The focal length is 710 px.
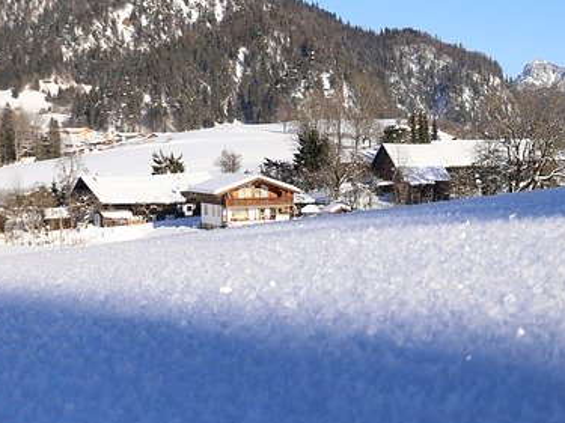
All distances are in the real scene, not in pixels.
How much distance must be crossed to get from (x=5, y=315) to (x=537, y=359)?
21.4 ft

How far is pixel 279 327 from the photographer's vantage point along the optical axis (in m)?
6.39

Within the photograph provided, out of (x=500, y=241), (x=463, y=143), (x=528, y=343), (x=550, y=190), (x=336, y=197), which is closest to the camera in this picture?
(x=528, y=343)

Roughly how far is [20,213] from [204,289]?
2096 inches

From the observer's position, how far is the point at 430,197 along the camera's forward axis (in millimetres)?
59724

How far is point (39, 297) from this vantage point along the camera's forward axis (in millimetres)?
9632

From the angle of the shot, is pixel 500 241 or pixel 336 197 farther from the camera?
pixel 336 197

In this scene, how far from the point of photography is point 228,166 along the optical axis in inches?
3005

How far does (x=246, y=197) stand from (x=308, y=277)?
44971 millimetres

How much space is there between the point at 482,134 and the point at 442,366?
39891 mm

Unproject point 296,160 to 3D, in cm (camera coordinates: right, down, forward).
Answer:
(125, -469, 6459)

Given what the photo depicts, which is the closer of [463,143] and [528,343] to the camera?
[528,343]

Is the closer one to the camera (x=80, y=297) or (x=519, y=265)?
(x=519, y=265)

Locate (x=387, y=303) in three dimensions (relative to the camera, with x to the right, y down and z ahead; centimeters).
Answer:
(97, 84, 653)

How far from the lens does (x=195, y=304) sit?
7616 mm

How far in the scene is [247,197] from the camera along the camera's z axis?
5271 cm

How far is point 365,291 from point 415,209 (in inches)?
405

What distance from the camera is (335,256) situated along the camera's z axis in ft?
29.2

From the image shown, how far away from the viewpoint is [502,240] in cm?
855

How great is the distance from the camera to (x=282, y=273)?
827 cm

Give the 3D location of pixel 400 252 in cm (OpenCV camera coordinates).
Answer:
(144, 50, 867)

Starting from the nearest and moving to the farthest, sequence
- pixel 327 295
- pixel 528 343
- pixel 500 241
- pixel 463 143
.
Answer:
pixel 528 343
pixel 327 295
pixel 500 241
pixel 463 143

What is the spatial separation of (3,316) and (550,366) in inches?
259
